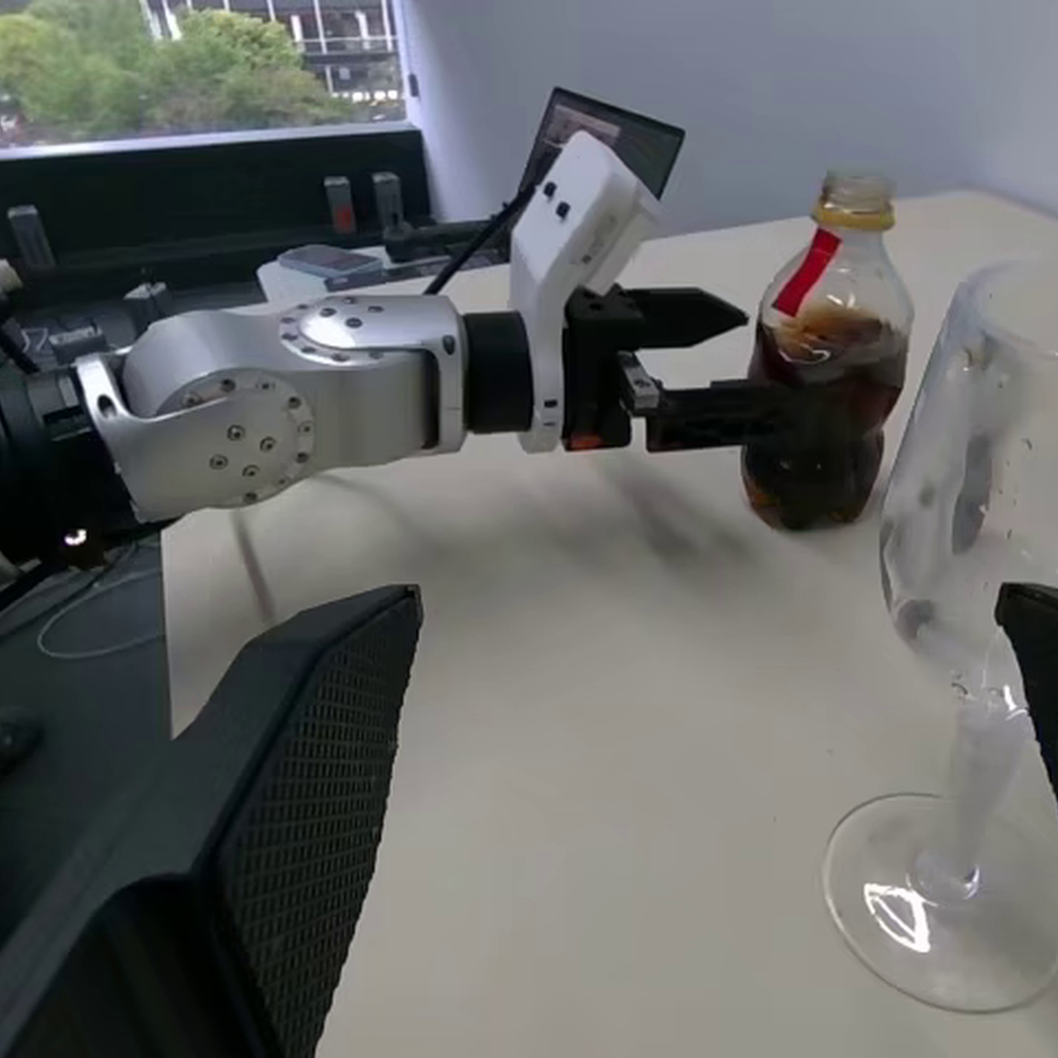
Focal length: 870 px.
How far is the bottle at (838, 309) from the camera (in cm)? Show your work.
Real size ≈ 15.3 cm
Opposite edges: (800, 528), (862, 172)
Apparent size = √((862 - 800)² + (528 - 172)²) = 361 px
Depth = focal length × real size / apparent size = 870 × 15.3 / 361 = 36.9 cm
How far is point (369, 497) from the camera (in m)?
0.430
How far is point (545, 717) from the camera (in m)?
0.320
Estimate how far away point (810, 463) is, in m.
0.382
